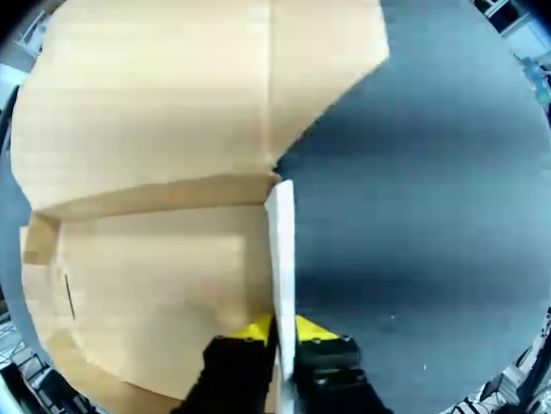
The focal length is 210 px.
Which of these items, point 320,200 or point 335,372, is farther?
point 320,200

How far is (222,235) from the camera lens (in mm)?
105

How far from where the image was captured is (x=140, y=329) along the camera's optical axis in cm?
10.2

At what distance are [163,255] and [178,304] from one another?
2.9 cm

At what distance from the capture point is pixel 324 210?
0.105 m

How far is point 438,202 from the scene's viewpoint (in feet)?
0.334

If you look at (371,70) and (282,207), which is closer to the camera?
(282,207)

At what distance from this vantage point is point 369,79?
0.356ft

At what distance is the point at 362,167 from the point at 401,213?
1.30 inches

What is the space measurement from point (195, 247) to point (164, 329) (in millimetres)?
58

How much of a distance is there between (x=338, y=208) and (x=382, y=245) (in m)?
0.032

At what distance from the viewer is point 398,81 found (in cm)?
10.8

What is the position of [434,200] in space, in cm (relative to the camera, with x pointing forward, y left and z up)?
(10.2, -9.5, 0.7)

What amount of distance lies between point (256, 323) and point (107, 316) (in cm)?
12.0

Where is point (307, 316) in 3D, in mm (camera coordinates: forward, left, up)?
(101, -17, -58)

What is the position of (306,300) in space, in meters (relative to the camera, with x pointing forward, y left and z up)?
(0.102, -0.016, -0.048)

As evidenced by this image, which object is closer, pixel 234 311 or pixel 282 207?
pixel 282 207

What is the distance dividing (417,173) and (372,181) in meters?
0.032

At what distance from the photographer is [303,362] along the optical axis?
5.8 centimetres

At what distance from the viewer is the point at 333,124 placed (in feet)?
0.353

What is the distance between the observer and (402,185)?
0.103 metres
